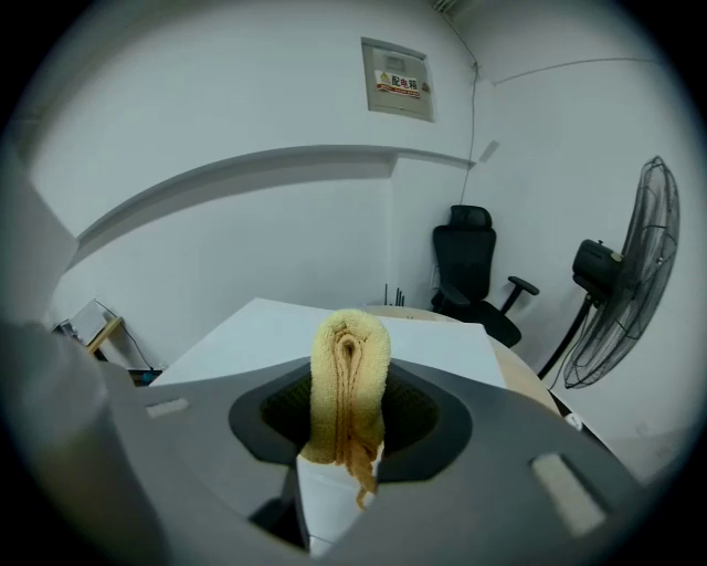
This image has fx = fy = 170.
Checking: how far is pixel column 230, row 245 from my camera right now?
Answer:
Around 88.2 centimetres
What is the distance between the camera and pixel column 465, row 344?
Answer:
Around 19.8 centimetres
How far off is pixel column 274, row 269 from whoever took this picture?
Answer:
Around 101.8 centimetres
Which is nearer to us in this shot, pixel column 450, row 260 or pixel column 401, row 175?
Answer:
Pixel column 401, row 175
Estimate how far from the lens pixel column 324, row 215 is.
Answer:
Around 97.9 centimetres
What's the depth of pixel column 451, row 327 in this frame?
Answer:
Around 23.1 centimetres
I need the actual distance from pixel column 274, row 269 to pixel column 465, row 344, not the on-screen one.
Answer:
Around 106.3 centimetres
